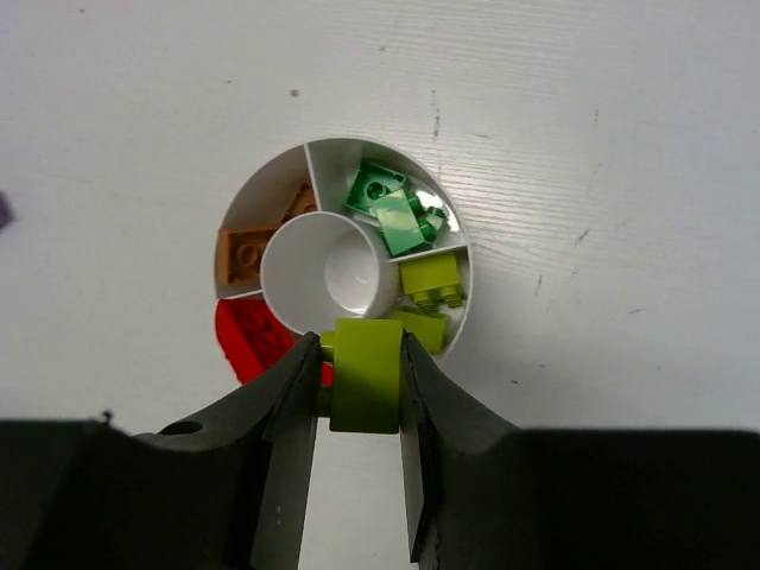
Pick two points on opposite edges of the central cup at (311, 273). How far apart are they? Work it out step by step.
Physical size: about 6.7 cm
Opposite edges: (263, 288), (387, 252)
Size in the image = sqrt((387 - 263)^2 + (288 - 252)^2) = 129 px
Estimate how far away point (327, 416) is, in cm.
13.6
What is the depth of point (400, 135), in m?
0.336
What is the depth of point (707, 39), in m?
0.291
